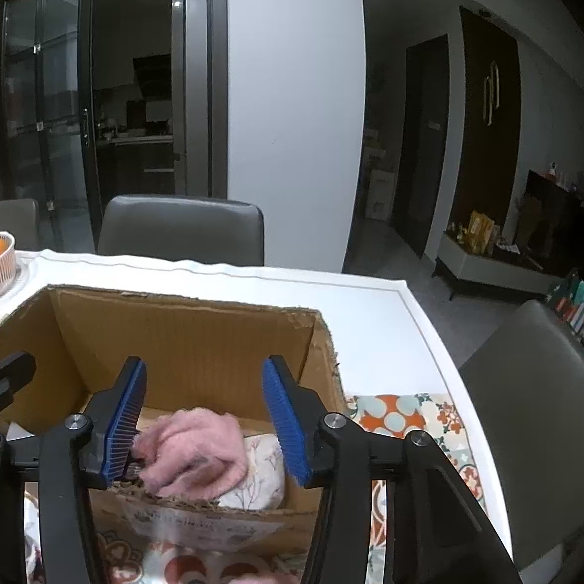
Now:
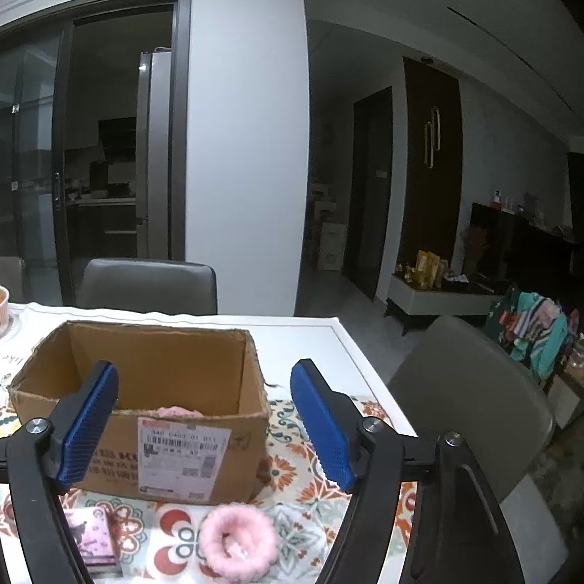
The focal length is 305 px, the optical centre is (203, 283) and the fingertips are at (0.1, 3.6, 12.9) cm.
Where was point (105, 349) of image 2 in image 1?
[98, 323]
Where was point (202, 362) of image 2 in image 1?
[244, 350]
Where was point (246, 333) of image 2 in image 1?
[316, 315]
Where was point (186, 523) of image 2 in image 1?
[199, 575]
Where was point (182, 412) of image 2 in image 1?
[211, 417]
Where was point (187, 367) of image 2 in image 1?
[220, 355]
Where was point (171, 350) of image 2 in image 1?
[196, 332]
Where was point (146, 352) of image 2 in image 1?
[156, 332]
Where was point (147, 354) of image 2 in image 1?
[161, 333]
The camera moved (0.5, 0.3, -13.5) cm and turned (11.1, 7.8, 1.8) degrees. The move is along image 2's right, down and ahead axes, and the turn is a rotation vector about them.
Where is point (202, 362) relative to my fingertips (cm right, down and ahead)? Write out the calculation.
In image 1: (244, 350)
Lens distortion: small
With the camera's turn undone = (244, 350) rotated by (-11.1, -7.8, -1.8) degrees = (207, 414)
Shift in y = 414 - 362 = 52 px
Pixels from centre = 414 - 283 = 131 px
Depth = (focal length × move down - pixels from centre × move ahead) / shift = (305 × 0.3 - 131 × (-13.5)) / 52 = (91.5 - (-1768.5)) / 52 = 1860 / 52 = 35.8 cm
Right of the camera ≈ -0.1 cm
Down from the camera ≈ 9.6 cm
Offset = (right, down, depth) - fingertips = (-0.1, 9.6, 35.8) - (0.1, 3.6, 12.9) = (-0.2, 6.0, 22.9) cm
If I closed now, would that point be between the fingertips? no
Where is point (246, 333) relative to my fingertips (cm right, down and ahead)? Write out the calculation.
In image 1: (316, 315)
Lens distortion: small
With the camera's turn undone = (316, 315) rotated by (-11.1, -7.8, -1.8) degrees = (276, 371)
Shift in y = 371 - 333 = 38 px
Pixels from centre = 371 - 283 = 88 px
Depth = (focal length × move down - pixels from centre × move ahead) / shift = (305 × 0.3 - 88 × (-13.5)) / 38 = (91.5 - (-1188)) / 38 = 1279.5 / 38 = 33.7 cm
Right of the camera ≈ 4.9 cm
Down from the camera ≈ 5.6 cm
Offset = (right, down, depth) - fingertips = (4.9, 5.6, 33.7) - (0.1, 3.6, 12.9) = (4.8, 2.0, 20.8) cm
If I closed now, would that point be between the fingertips? no
